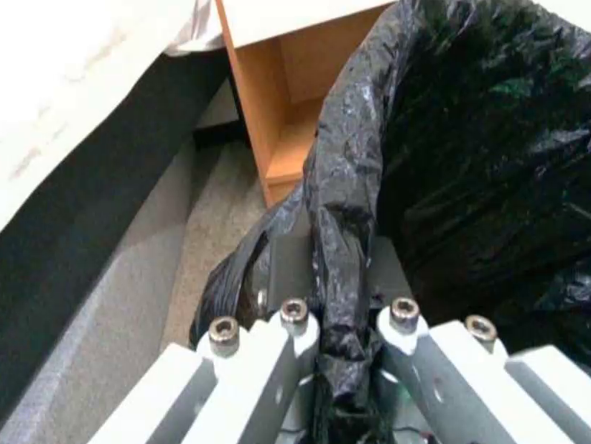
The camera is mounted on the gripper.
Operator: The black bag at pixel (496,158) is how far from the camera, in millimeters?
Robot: about 186 millimeters
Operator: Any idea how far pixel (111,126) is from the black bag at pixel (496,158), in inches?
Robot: about 17.1 inches
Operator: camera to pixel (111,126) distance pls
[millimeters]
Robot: about 445 millimeters
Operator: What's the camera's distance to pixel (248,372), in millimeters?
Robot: about 77 millimeters
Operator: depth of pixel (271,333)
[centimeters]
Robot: about 8.7 centimeters
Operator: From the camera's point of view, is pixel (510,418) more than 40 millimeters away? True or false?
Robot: true
